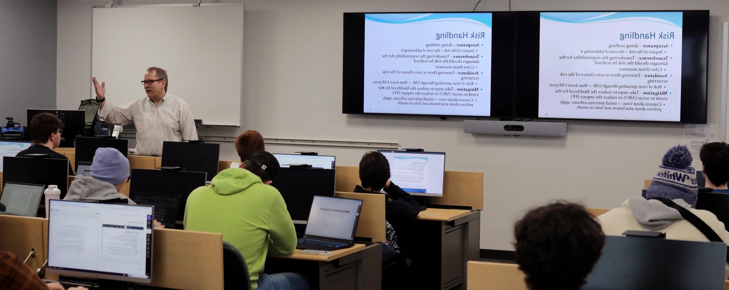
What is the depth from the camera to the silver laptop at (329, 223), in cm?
331.1
